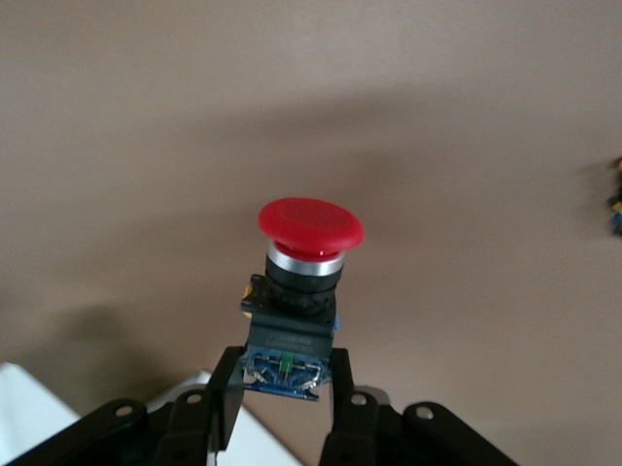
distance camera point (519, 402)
About 46.3 cm.
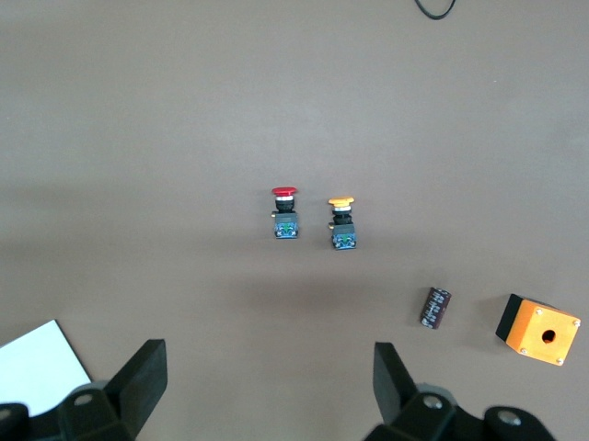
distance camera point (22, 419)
About 9.8 cm.
